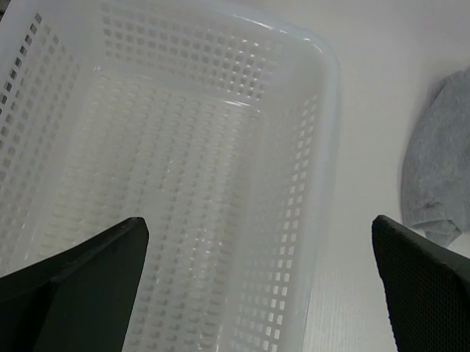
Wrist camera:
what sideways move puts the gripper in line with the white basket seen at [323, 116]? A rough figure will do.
0.06 m right, more or less.

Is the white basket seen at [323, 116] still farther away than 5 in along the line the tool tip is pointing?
Yes

